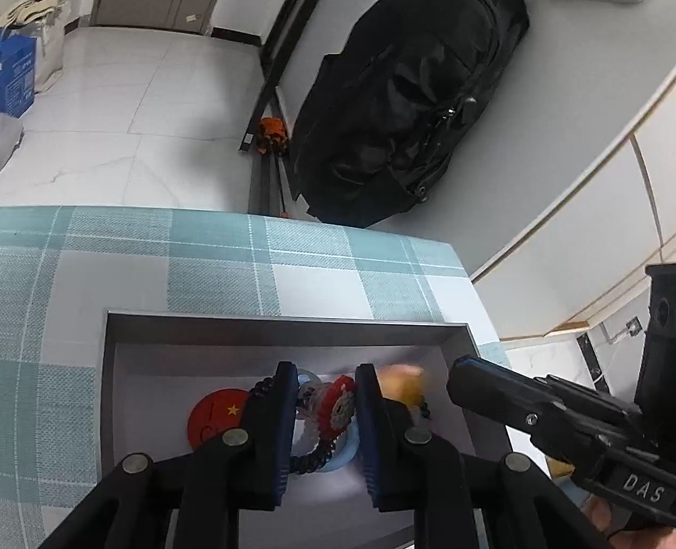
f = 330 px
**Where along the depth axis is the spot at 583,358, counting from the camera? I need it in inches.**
approximately 55.0 inches

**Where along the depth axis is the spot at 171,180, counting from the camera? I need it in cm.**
approximately 80.0 centimetres

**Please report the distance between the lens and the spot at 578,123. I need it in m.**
approximately 0.280 metres

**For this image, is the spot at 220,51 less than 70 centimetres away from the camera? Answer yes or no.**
no

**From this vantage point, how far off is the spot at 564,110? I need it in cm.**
approximately 29.2 centimetres

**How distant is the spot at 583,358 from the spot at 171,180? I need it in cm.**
approximately 201.8 centimetres

